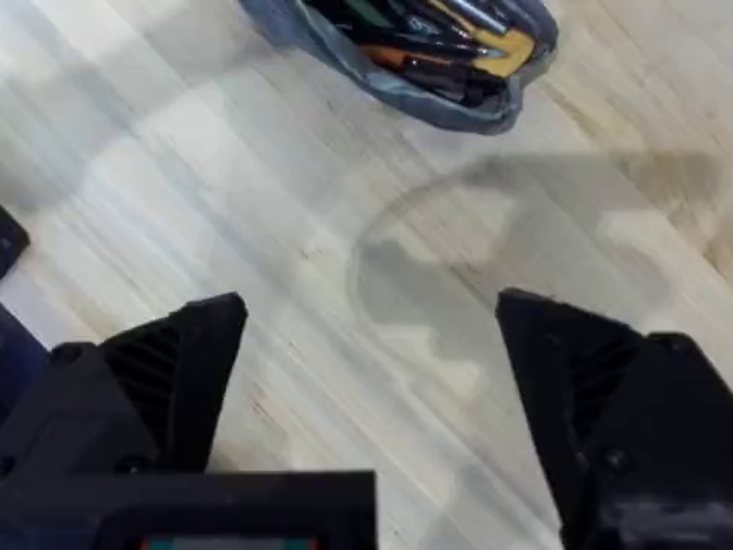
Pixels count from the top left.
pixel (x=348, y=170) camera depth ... 42.5 cm
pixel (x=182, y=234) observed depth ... 46.0 cm
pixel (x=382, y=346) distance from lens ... 45.0 cm
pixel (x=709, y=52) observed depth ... 36.5 cm
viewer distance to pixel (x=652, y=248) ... 39.7 cm
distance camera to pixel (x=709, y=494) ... 9.4 cm
